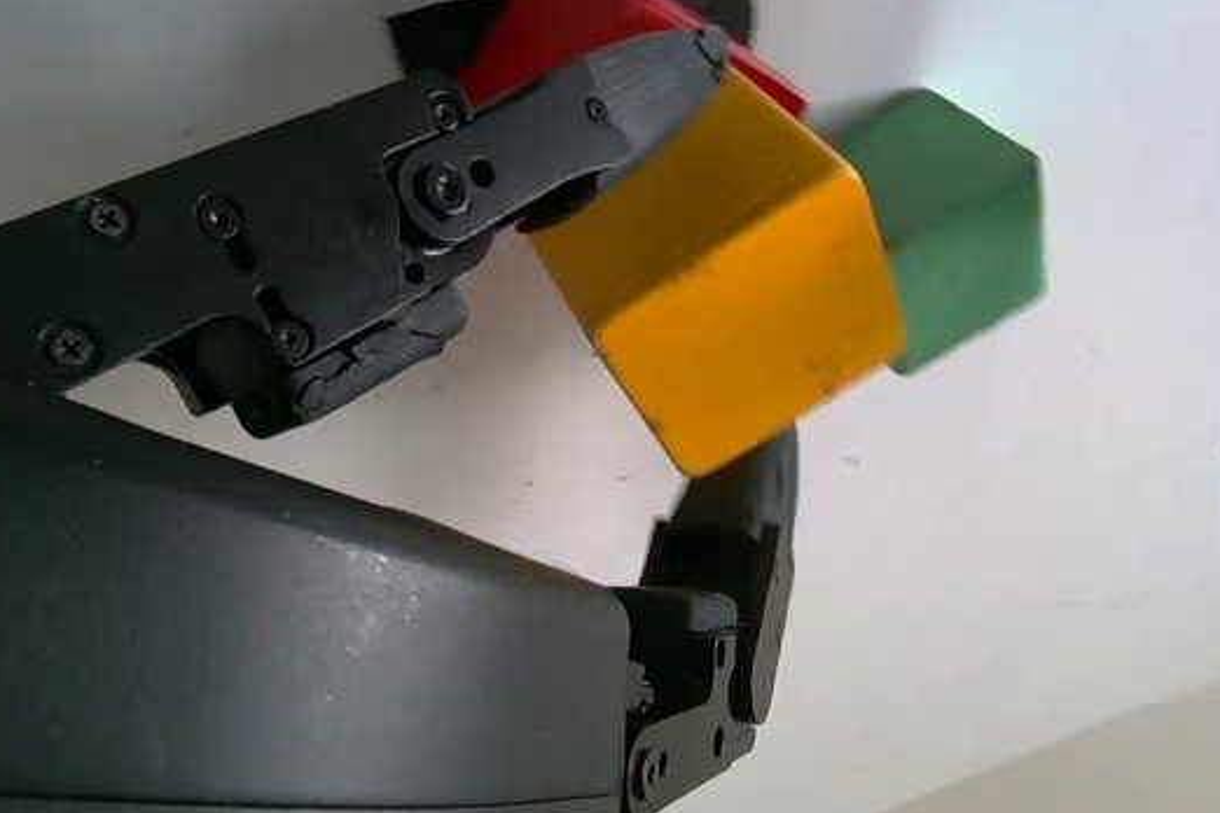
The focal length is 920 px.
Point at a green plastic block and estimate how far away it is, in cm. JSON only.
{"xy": [957, 190], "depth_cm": 20.5}
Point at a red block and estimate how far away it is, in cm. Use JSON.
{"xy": [576, 3], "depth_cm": 16.7}
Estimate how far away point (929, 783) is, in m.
0.514
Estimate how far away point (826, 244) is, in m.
0.133
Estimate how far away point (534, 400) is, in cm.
26.1
